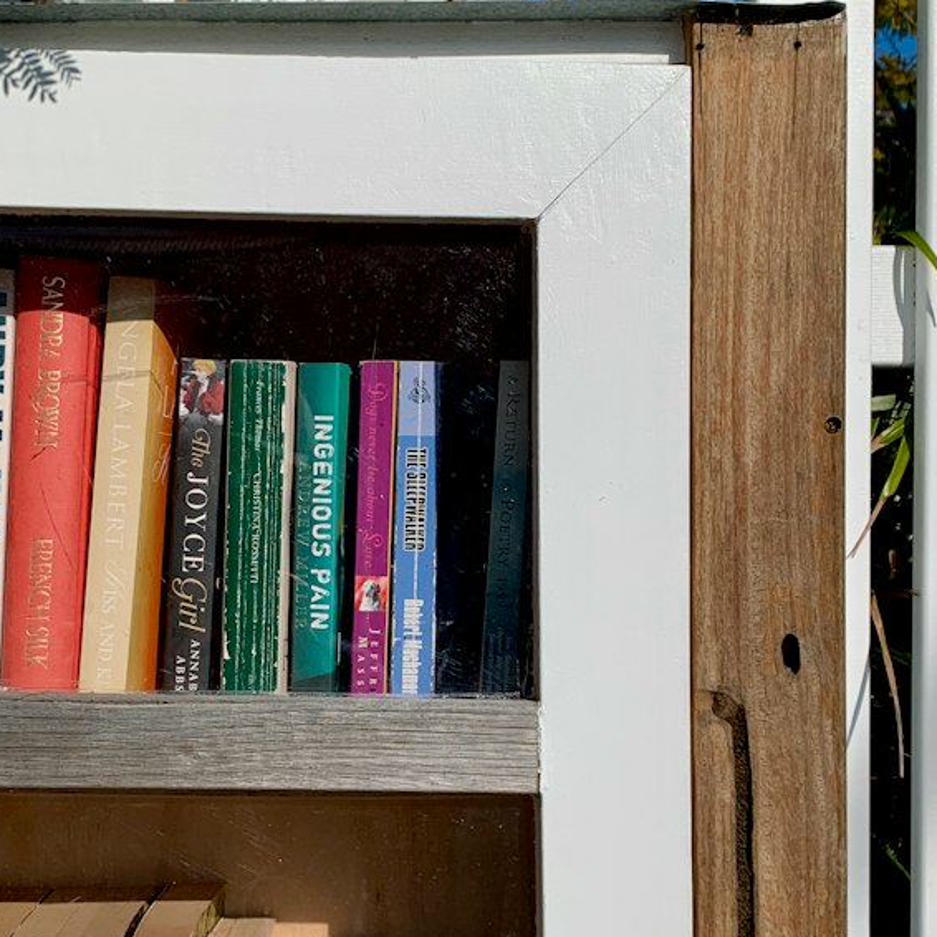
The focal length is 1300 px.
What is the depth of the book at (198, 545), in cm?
82.3
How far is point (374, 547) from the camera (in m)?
0.823
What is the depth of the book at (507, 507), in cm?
80.0
